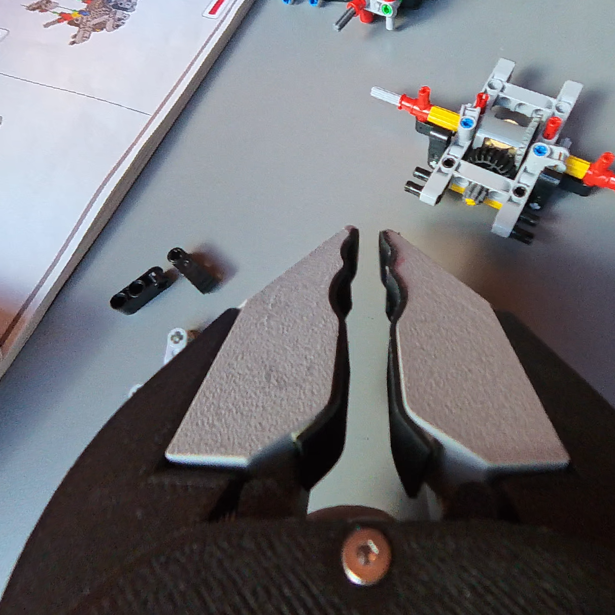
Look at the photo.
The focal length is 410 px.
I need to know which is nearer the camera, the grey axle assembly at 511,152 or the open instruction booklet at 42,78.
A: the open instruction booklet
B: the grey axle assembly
B: the grey axle assembly
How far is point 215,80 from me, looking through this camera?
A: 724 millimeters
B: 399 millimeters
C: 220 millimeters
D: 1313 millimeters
C: 220 millimeters
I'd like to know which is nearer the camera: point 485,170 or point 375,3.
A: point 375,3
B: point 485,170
B: point 485,170
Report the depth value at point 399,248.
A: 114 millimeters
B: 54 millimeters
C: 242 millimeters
A: 114 millimeters
